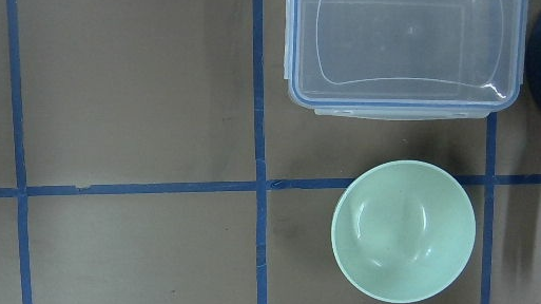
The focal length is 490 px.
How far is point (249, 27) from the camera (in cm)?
48.7
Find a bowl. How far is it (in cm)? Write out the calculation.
Pixel: (404, 219)
Endpoints: (403, 160), (403, 302)
Apparent size = 302 - 160 = 142 px
True size ≈ 13.5 cm
Depth = focal length × true size / apparent size = 490 × 13.5 / 142 = 46.6 cm
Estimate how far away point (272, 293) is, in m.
0.52
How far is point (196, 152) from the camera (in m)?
0.50
